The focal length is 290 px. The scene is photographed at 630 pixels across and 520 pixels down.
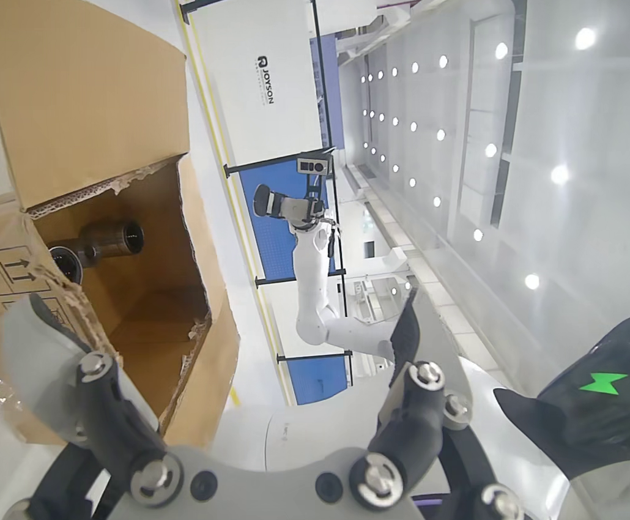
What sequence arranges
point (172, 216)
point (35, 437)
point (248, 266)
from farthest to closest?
point (248, 266)
point (172, 216)
point (35, 437)

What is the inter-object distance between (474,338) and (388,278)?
6.748 feet

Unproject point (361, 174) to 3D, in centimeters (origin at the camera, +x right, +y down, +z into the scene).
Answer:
(111.8, -211.3, 760.7)

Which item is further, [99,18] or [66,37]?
[99,18]

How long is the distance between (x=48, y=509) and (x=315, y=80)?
3116mm

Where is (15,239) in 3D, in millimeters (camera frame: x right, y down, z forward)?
(-177, -14, 145)

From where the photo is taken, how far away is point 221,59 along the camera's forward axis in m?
2.518

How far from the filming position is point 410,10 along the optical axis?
5.500 meters

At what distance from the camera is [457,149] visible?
19.024 feet

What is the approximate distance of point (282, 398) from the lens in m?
4.158

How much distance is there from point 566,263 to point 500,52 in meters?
3.203

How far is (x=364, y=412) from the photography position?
52.5cm

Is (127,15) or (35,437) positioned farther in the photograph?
(127,15)

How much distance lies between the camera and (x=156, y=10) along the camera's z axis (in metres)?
1.924

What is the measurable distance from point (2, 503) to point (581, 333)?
16.895 ft

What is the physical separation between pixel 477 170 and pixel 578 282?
2.415 m

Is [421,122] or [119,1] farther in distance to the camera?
[421,122]

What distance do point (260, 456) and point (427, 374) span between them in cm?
55.7

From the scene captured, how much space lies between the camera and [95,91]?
189 millimetres

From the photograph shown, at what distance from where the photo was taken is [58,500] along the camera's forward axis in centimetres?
5.5

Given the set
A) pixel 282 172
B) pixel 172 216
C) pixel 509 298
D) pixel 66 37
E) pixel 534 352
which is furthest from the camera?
pixel 509 298

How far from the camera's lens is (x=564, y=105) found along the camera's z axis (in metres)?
3.993

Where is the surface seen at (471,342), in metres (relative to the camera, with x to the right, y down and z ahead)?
(2.644, 1.400, 5.258)
